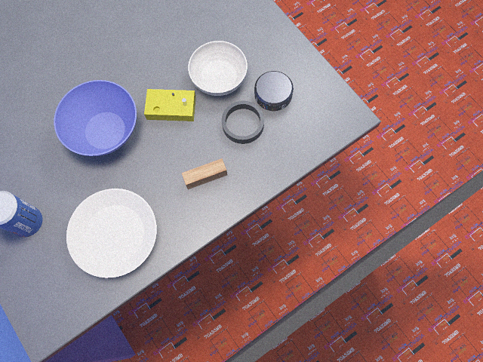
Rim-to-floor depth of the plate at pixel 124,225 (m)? about 0.021 meters
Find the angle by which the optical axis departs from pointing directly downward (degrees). about 18°
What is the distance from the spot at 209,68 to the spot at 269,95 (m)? about 0.160 meters
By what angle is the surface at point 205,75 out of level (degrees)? about 2°
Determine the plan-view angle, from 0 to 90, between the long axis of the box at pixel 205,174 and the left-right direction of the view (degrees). about 21°
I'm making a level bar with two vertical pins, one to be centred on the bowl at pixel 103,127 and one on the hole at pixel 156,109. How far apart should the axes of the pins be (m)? about 0.123 meters
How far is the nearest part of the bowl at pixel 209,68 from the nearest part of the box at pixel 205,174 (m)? about 0.145 meters
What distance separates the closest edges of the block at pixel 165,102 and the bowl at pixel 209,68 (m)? about 0.009 meters
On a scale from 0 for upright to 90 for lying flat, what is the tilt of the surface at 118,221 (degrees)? about 90°
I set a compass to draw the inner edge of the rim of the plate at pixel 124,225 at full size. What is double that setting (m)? about 0.176 meters
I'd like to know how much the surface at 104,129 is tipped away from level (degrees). about 0°
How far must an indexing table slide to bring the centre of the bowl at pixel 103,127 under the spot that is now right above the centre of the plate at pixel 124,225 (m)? about 0.235 meters
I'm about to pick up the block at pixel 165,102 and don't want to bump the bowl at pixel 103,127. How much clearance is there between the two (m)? about 0.025 meters
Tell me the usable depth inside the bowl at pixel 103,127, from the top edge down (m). about 0.069 meters
